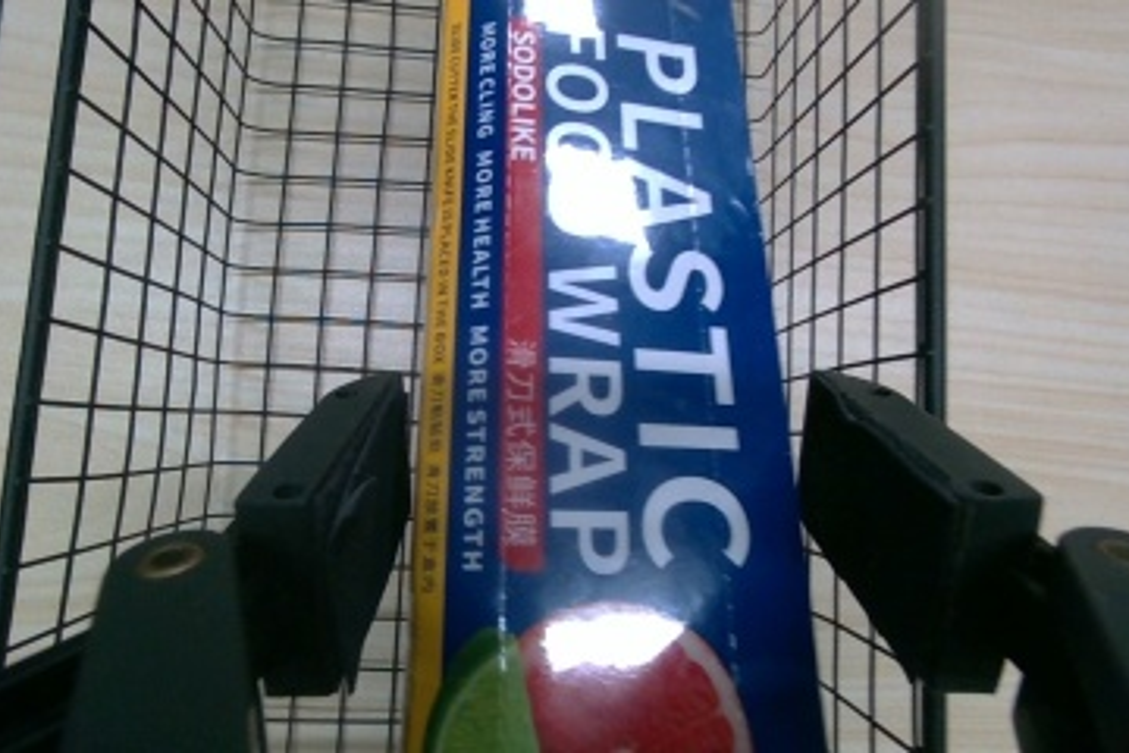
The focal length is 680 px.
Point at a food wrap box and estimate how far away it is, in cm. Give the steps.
Location: (609, 629)
Edge pixels: (424, 376), (779, 376)
Apparent span = 779 − 424 = 355 px
True span ≈ 4.3 cm
Distance from the camera = focal length × true span ÷ apparent span = 680 × 4.3 ÷ 355 = 8.2 cm
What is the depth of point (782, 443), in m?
0.080
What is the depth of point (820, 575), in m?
0.191
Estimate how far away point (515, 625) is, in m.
0.070
